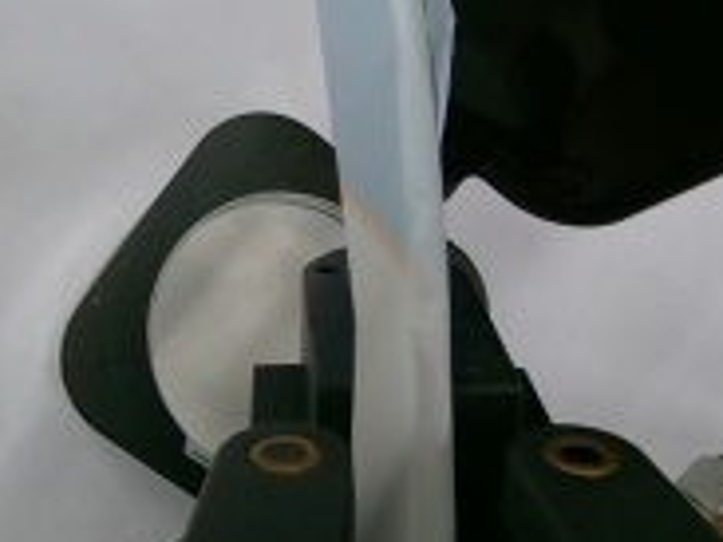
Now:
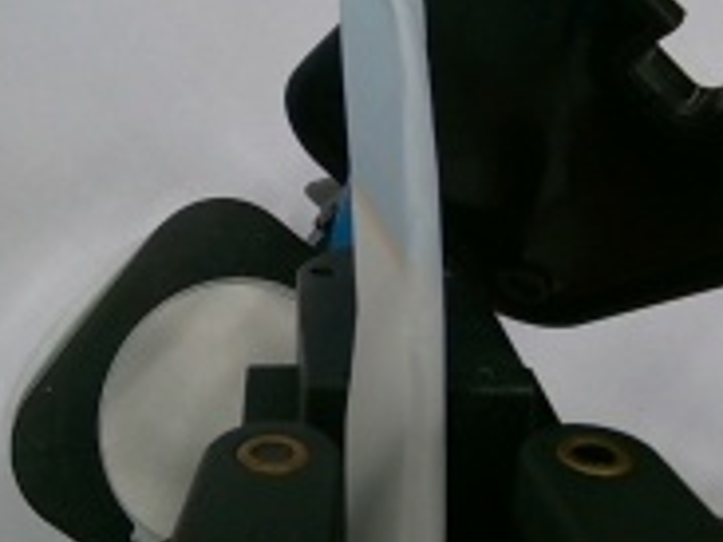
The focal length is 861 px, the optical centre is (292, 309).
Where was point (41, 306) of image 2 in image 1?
[78, 258]
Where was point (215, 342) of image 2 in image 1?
[258, 256]
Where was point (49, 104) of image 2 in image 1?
[79, 60]
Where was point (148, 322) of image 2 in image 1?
[192, 235]
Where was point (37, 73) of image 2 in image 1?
[66, 29]
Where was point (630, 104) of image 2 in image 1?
out of view
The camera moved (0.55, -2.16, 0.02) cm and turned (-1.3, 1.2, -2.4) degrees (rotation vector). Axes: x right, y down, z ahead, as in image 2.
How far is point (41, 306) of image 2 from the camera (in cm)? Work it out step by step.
In image 1: (78, 258)
Lens distortion: small
With the camera's turn undone = (78, 258) rotated by (1.3, -1.2, 2.4) degrees = (61, 229)
Shift in y = 229 - 306 = -77 px
Pixels from centre = 229 - 309 = -80 px
Depth = (focal length * move down - pixels from centre * move ahead) / shift = (861 * (-2.16) - (-80) * 0.02) / (-77) = (-1859.76 - (-1.6)) / (-77) = -1858.16 / (-77) = 24.1 cm
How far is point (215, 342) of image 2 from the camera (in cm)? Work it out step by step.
In image 1: (258, 256)
Lens distortion: small
With the camera's turn undone = (258, 256) rotated by (1.3, -1.2, 2.4) degrees = (243, 235)
Shift in y = 235 - 342 = -107 px
Pixels from centre = 235 - 309 = -74 px
Depth = (focal length * move down - pixels from centre * move ahead) / shift = (861 * (-2.16) - (-74) * 0.02) / (-107) = (-1859.76 - (-1.48)) / (-107) = -1858.28 / (-107) = 17.4 cm
